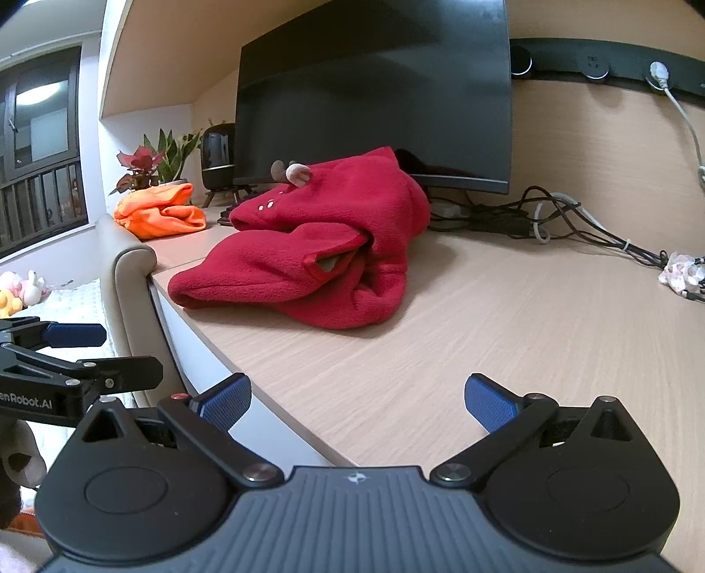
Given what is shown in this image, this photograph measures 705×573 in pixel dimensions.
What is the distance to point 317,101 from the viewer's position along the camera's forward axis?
53.3cm

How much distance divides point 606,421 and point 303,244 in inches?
9.01

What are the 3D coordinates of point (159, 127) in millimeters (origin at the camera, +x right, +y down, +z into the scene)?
(-1185, -1028, 1454)

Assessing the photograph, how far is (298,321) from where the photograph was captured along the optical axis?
28.3 cm

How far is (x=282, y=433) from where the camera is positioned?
199mm

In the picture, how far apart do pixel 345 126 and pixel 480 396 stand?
1.706 feet

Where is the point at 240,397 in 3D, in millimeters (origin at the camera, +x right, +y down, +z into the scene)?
(-47, 36, 116)

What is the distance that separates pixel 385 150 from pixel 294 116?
262 mm

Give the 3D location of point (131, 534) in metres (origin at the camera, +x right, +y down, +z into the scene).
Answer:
(-0.036, 0.037, 0.032)

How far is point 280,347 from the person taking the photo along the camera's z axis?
0.249 meters

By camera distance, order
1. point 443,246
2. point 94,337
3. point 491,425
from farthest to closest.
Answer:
point 443,246 > point 94,337 > point 491,425

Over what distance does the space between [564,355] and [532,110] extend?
46.2 cm

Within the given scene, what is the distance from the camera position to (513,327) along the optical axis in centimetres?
25.7

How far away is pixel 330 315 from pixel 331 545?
0.219 metres

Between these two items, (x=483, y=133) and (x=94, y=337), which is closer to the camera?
(x=94, y=337)

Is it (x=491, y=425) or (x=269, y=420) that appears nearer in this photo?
(x=491, y=425)

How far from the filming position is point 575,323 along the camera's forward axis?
0.254 metres

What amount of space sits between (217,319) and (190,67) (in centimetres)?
128.9

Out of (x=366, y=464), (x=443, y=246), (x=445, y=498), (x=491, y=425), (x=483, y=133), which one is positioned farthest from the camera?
(x=443, y=246)

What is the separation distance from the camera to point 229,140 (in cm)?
96.9

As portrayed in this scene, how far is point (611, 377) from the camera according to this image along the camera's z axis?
0.185 meters

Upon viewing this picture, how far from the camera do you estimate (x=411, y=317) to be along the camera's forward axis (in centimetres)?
28.3

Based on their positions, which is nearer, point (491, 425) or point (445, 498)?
point (445, 498)
